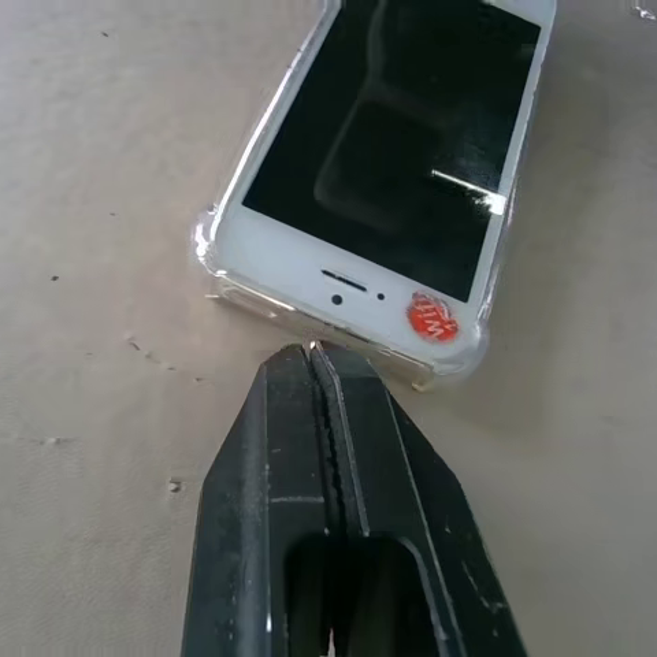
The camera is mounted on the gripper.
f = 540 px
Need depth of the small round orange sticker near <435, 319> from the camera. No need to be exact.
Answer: About 4 inches
